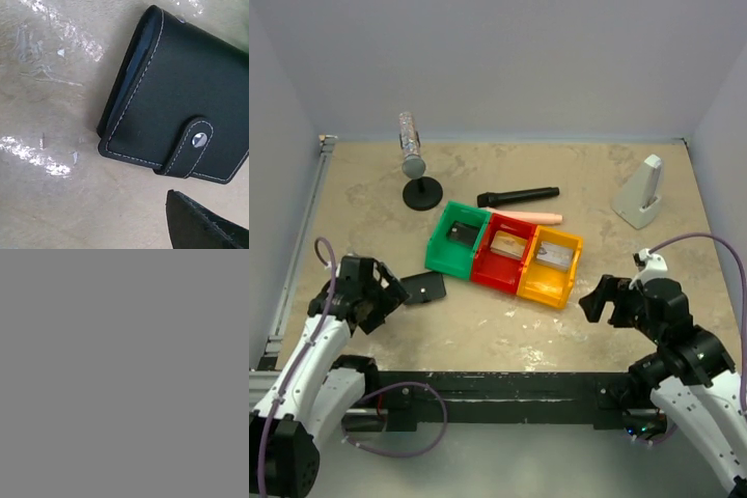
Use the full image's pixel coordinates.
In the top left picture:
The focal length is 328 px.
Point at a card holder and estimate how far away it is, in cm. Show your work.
Pixel: (190, 106)
Edge pixels: (155, 172), (221, 40)
Span in pixels = sqrt((221 - 155)^2 + (172 - 40)^2) = 148 px
Physical span ≈ 7.9 cm
Depth = focal length * physical span / span in pixels = 328 * 7.9 / 148 = 17.5 cm
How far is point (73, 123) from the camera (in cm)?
17.5
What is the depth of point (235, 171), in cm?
21.2
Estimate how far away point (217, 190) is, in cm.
24.1
